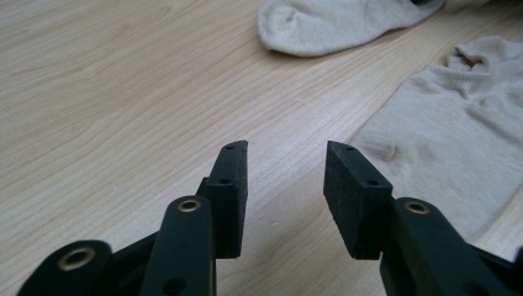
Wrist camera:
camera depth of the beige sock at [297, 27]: 222 mm
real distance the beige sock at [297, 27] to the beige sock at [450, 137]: 140 mm
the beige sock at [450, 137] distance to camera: 158 mm
